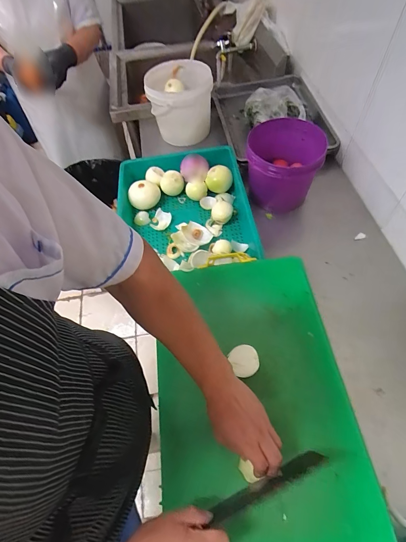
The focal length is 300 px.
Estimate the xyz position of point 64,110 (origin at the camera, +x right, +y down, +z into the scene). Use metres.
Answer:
(-0.591, -0.688, 1.282)

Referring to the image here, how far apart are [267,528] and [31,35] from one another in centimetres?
151.7

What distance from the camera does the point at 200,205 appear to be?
3.098 ft

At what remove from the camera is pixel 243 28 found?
1133 millimetres

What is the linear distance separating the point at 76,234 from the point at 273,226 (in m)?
0.712

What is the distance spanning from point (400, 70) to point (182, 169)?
26.14 inches

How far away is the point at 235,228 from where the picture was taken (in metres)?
0.915

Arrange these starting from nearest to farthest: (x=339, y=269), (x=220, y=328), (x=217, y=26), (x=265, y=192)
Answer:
(x=220, y=328) < (x=339, y=269) < (x=265, y=192) < (x=217, y=26)

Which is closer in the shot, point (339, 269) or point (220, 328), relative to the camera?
point (220, 328)

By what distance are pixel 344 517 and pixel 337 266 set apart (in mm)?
557

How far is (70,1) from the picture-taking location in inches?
38.77

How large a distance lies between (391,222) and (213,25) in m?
1.228

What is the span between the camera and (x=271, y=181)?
0.835m

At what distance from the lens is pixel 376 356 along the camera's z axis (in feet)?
2.290

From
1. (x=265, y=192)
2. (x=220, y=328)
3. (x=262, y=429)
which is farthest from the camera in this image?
(x=265, y=192)

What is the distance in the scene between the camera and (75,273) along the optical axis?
1.178ft

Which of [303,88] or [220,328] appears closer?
[220,328]

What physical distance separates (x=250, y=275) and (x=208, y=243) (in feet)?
0.671

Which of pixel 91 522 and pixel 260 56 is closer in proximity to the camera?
pixel 91 522

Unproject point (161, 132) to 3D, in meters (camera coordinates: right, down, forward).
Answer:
(-0.152, -0.509, 1.101)

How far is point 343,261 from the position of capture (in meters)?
0.837

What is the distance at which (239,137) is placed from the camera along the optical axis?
108.9 cm

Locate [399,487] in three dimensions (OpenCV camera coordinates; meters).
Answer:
(0.395, 0.435, 0.601)
